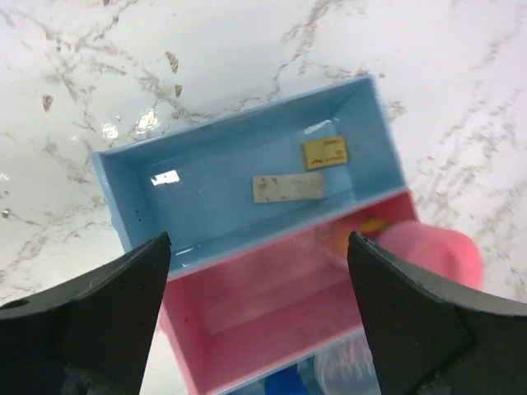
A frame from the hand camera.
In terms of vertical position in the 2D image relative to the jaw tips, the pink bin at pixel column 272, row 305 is further down.
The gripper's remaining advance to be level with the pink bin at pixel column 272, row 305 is 2.2 cm.
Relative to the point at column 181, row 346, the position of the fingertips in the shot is higher.
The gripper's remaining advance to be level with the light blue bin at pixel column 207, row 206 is 7.4 cm.
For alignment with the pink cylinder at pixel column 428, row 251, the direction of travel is right.
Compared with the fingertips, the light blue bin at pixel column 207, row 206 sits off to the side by 4.0 cm to the left.
